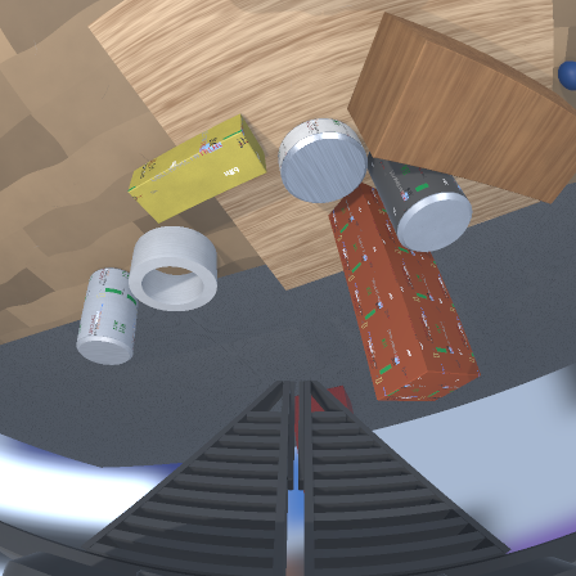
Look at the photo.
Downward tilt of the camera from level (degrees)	36
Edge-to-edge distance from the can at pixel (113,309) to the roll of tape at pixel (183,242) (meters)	0.015
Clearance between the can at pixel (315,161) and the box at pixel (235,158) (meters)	0.014
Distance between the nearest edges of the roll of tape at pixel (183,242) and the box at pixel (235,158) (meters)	0.039
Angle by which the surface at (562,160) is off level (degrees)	0
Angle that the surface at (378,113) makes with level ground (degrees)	90
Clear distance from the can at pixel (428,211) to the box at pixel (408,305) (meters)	0.011
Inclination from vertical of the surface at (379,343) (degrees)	0
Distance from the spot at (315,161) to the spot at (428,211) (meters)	0.112
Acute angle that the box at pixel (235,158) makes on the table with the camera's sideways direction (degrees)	23
